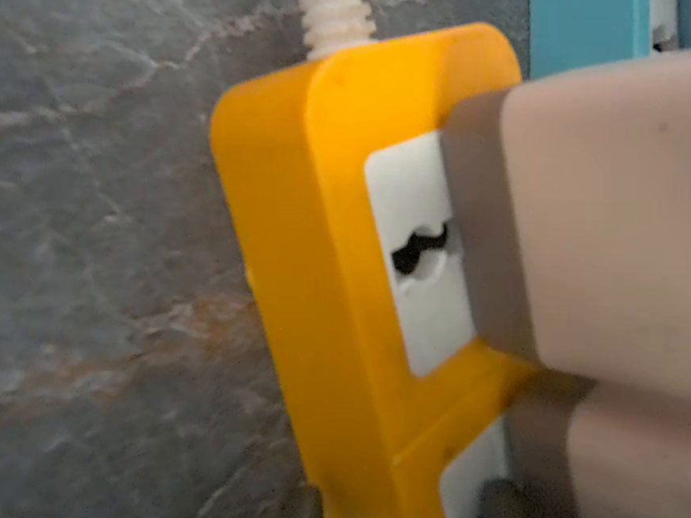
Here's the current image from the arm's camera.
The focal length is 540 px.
Seen from the camera, the spot at pixel (28, 417) lies at a depth of eighty-three millimetres.
From the camera's viewpoint, the closer of the spot at pixel (660, 24) and the spot at pixel (296, 508) is the spot at pixel (296, 508).
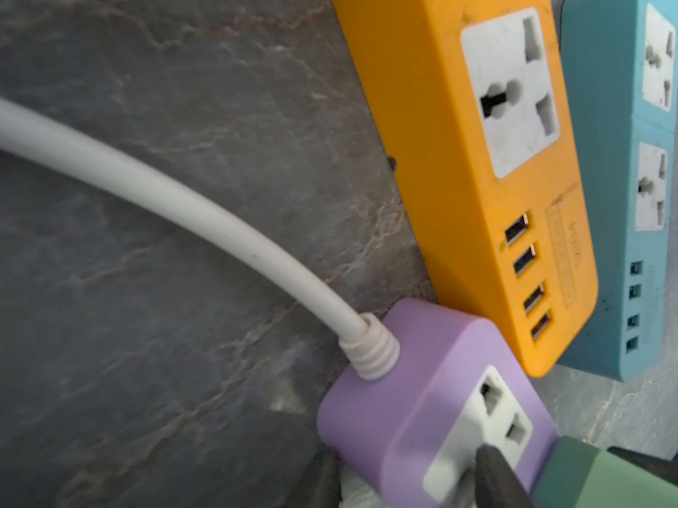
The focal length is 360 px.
Seen from the camera, the spot at pixel (553, 81) lies at a depth of ninety-seven millimetres.
From the camera's viewpoint, the closer of the spot at pixel (109, 21) and the spot at pixel (298, 370) is the spot at pixel (109, 21).
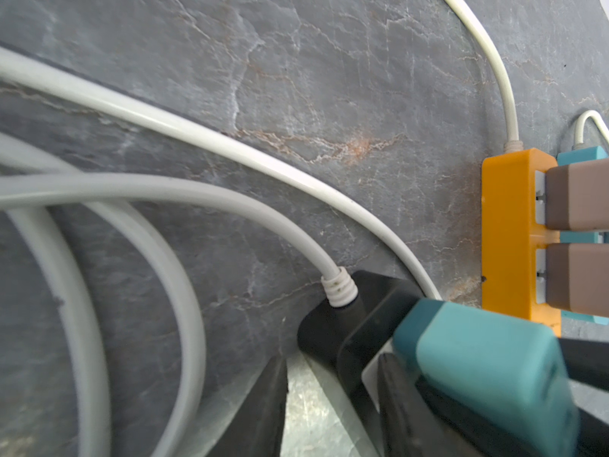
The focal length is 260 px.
Seen from the camera, the spot at pixel (149, 391) lies at a depth of ninety-two millimetres.
From the camera's viewpoint, the closer of the spot at pixel (557, 310) and the spot at pixel (191, 80) is the spot at pixel (191, 80).
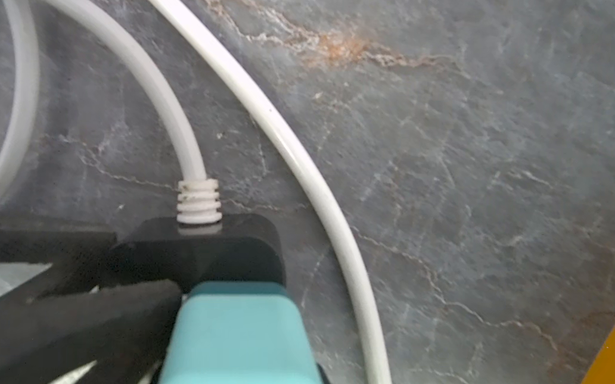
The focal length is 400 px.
Seen from the camera, the spot at pixel (393, 53) lies at a depth of one hundred thirty-five millimetres.
From the camera's viewpoint, the closer of the spot at pixel (189, 220) and the spot at pixel (460, 337) is the spot at pixel (189, 220).
